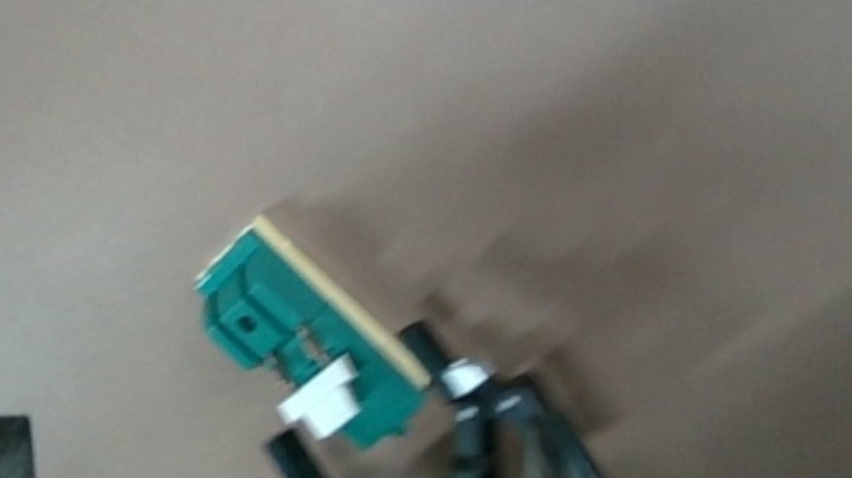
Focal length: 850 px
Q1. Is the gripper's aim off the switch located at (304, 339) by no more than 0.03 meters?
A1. no

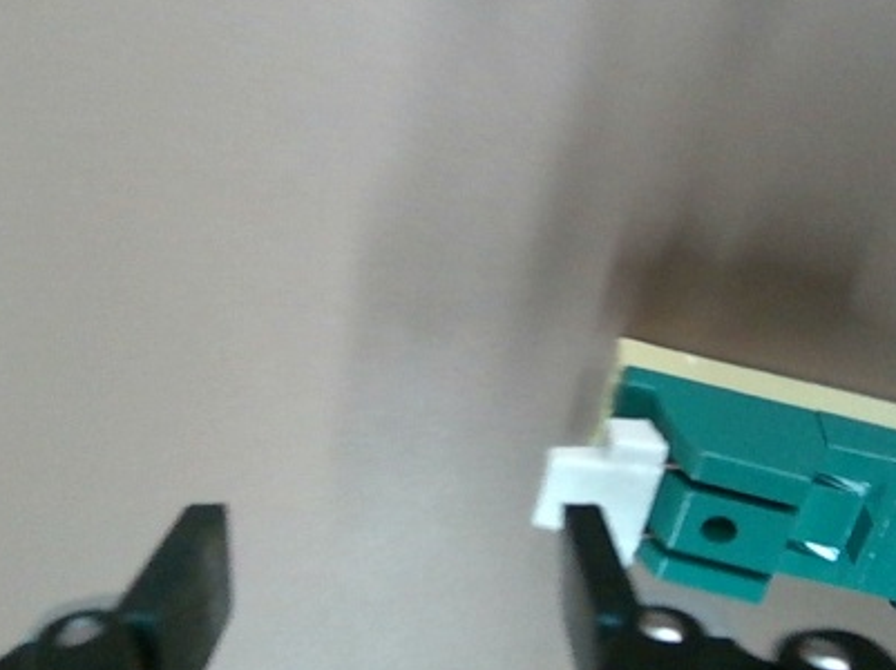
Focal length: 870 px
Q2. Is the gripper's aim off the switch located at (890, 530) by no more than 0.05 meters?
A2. no

